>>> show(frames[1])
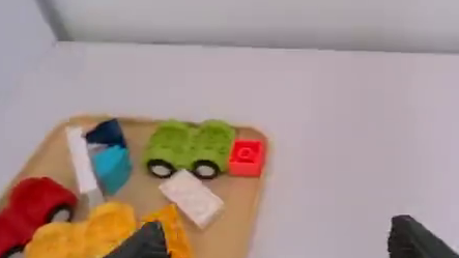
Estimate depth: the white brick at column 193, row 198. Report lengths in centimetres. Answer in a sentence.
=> I'd say 38.8 centimetres.
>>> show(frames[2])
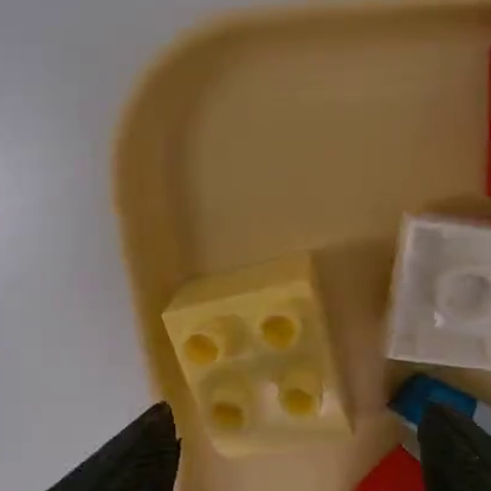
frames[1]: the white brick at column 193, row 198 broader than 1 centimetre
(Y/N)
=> Y.
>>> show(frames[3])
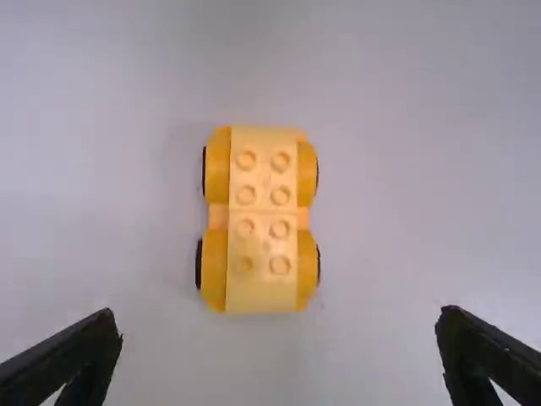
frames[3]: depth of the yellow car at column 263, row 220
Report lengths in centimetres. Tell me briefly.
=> About 15.2 centimetres.
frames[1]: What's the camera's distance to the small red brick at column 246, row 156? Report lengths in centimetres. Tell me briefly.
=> About 42.0 centimetres.
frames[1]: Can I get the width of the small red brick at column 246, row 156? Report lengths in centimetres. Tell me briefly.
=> Roughly 3.7 centimetres.
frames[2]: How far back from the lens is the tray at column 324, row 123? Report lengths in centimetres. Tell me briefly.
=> Estimated at 10.3 centimetres.
